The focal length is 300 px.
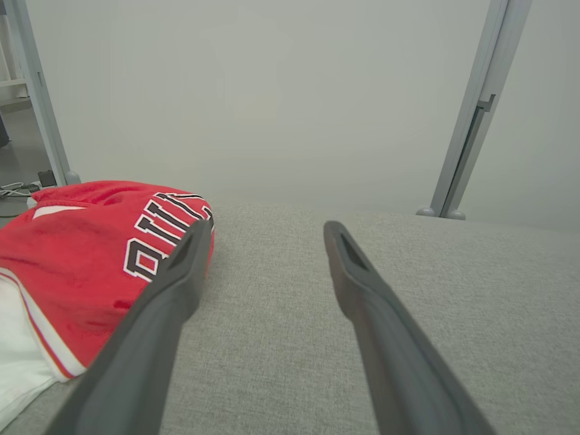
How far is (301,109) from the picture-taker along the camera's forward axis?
24.68 inches

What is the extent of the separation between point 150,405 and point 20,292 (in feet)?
0.751

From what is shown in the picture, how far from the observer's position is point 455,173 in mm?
672

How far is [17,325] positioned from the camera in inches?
7.72

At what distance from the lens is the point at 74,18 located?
583 mm

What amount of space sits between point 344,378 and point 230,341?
0.280ft

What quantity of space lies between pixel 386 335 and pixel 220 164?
695mm

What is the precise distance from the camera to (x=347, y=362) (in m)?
0.211

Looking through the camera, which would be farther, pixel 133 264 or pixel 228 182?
pixel 228 182

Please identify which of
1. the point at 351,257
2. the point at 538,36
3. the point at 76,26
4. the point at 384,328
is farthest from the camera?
the point at 76,26

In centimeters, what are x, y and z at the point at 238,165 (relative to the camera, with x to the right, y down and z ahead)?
(-12.7, -12.6, 71.0)

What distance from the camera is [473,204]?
687mm

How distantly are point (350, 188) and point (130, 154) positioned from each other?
1.839 feet

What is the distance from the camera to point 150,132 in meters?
0.695

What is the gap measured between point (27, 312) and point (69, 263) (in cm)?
4.3

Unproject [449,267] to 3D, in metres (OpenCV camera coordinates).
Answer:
(0.164, 0.052, 0.310)

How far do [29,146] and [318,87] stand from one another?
5.922 ft

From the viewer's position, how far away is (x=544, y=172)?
62.9 cm

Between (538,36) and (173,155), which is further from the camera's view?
(173,155)

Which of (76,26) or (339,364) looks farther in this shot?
(76,26)

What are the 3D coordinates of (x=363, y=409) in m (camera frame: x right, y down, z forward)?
(0.045, 0.120, 0.185)

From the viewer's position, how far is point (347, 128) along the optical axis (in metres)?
0.636

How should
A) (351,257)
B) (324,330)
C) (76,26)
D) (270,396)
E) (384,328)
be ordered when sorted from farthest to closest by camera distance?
(76,26), (324,330), (270,396), (351,257), (384,328)
